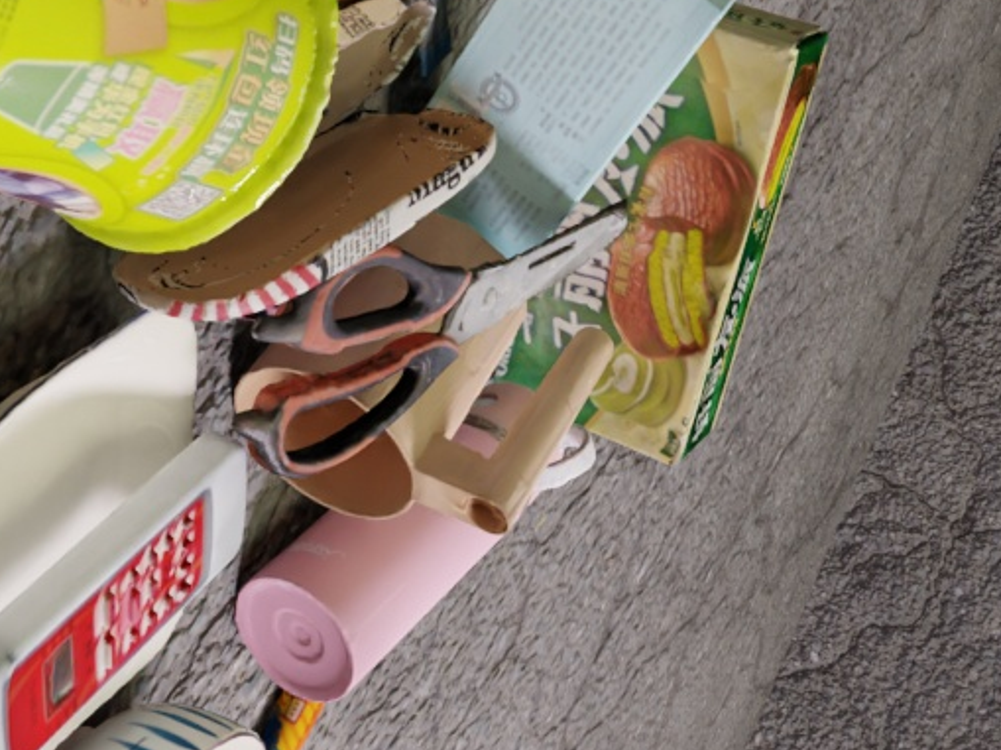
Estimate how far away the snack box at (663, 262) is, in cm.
95.4
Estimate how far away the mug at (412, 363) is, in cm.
73.1
